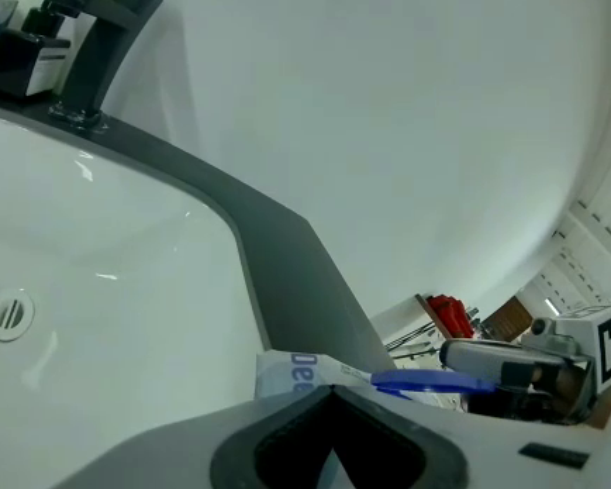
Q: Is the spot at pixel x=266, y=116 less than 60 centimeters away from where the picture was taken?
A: Yes
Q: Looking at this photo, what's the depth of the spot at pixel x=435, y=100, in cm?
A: 35.6 centimeters from the camera.
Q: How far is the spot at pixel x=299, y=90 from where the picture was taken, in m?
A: The camera is 0.291 meters from the spot at pixel x=299, y=90.
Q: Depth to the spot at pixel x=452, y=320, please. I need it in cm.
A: Estimated at 92.0 centimeters.
